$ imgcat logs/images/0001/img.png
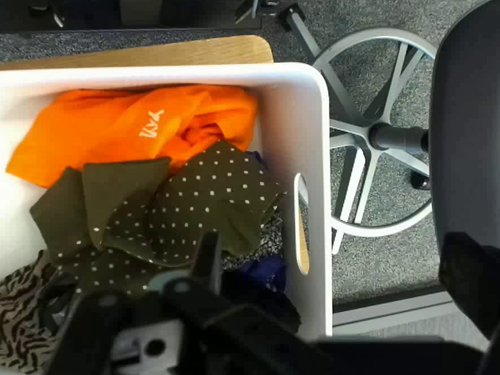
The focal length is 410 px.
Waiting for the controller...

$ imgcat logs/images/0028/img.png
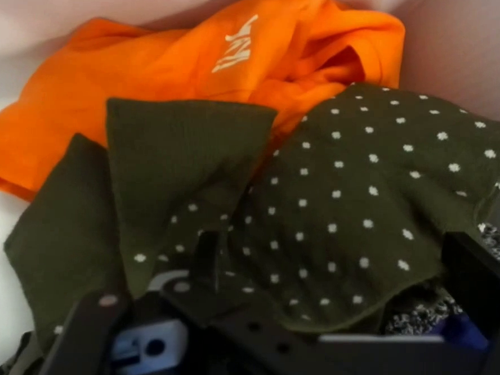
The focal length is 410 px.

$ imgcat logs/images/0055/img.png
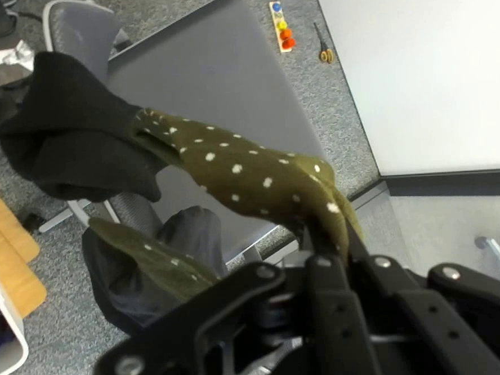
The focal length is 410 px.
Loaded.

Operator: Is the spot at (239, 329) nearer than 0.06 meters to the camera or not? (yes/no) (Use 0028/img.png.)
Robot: No
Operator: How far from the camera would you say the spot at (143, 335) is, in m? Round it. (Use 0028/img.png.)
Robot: It's roughly 0.11 meters from the lens.
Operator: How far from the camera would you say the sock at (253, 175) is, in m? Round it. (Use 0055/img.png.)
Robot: It's 0.16 meters away.
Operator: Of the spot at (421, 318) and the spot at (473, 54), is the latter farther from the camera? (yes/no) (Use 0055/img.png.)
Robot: Yes
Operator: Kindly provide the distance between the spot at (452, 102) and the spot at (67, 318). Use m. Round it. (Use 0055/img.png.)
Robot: Around 1.60 meters, point to point.
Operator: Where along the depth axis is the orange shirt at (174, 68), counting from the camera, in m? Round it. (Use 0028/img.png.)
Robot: Roughly 0.20 meters from the viewpoint.
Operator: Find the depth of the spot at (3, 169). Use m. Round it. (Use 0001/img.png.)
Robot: It's roughly 0.41 meters from the lens.
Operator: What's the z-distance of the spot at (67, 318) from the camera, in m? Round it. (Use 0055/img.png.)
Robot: Maybe 1.38 meters.
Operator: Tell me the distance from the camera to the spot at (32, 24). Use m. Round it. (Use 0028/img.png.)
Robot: 0.21 meters, roughly.
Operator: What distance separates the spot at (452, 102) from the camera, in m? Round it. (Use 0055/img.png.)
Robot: 1.59 meters, roughly.
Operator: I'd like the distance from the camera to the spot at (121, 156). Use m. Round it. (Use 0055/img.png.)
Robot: Roughly 0.36 meters.
